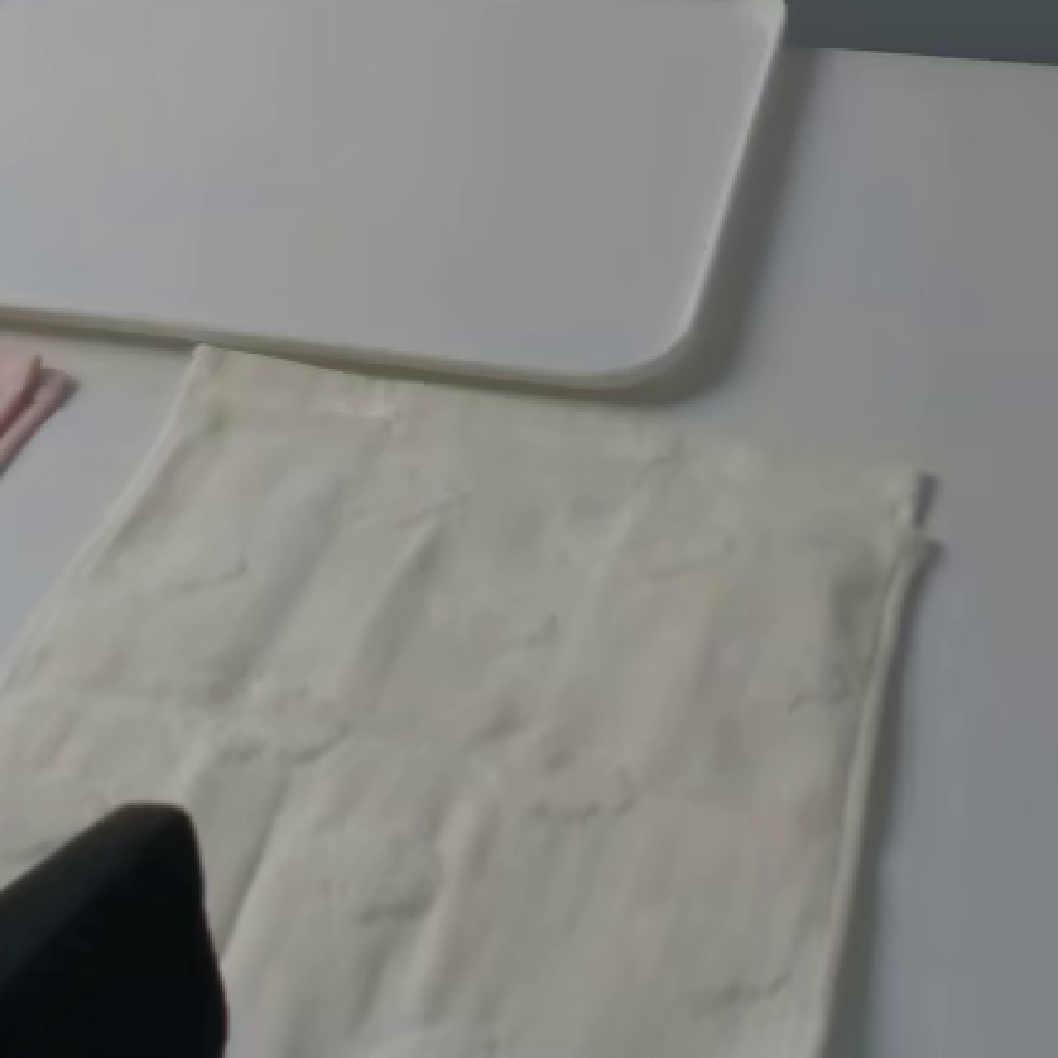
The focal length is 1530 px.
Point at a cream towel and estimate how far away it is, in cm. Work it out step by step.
Position in the image: (498, 708)
Opposite edges: (15, 652), (865, 822)
Apparent span = √((865 - 15)² + (822 - 652)²) = 867 px
Real span ≈ 24.9 cm
Distance = focal length · real span / apparent span = 1530 · 24.9 / 867 = 43.9 cm
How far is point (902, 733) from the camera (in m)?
0.433
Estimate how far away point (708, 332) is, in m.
0.544
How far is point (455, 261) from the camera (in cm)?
57.9
